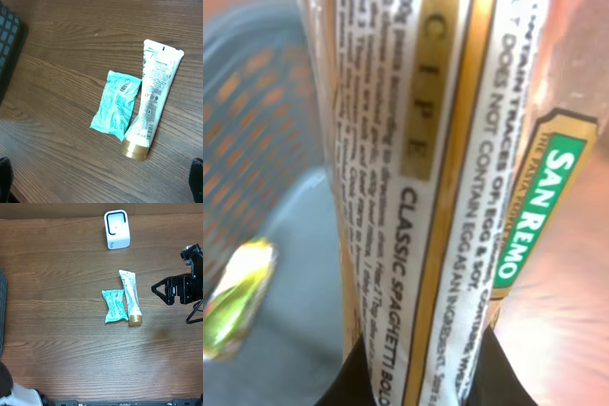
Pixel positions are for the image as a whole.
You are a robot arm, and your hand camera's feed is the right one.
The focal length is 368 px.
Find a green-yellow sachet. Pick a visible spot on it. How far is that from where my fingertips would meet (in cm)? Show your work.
Where the fingertips would meet: pixel (412, 334), depth ~ 9.5 cm
Green-yellow sachet: pixel (229, 300), depth ~ 40.8 cm
Forward = object depth - fingertip depth = 40.8 - 9.5 = 31.3 cm
Right of the fingertips ~ -20.8 cm
Down from the fingertips ~ 7.4 cm
Total distance = sqrt(forward**2 + right**2 + down**2) = sqrt(31.3**2 + (-20.8)**2 + 7.4**2) = 38.3 cm
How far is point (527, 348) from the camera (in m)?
0.486
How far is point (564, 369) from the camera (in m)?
0.481
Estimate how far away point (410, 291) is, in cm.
6.6
